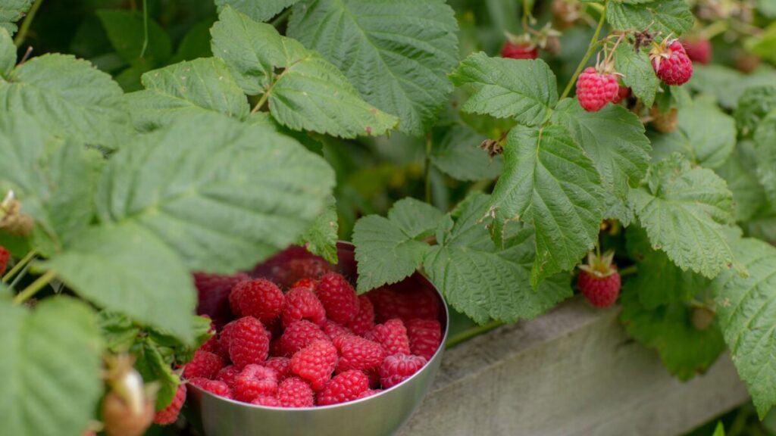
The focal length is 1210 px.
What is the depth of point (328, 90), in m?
0.491
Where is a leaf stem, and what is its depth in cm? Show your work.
Pixel: (472, 334)
Endpoints: (445, 344), (502, 321)
Apparent size = sqrt((502 - 445)**2 + (344 - 321)**2) = 61 px
Physical size ~ 3.0 cm
Distance from the camera = focal length * physical size / apparent size = 1210 * 3.0 / 61 = 59.5 cm
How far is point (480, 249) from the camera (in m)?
0.533
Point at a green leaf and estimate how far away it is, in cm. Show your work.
Pixel: (217, 191)
Endpoints: (101, 185), (326, 196)
Apparent size = sqrt((326 - 101)**2 + (196 - 185)**2) = 225 px
Physical size ~ 7.4 cm
Distance from the camera = focal length * physical size / apparent size = 1210 * 7.4 / 225 = 39.8 cm
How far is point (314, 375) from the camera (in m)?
0.474
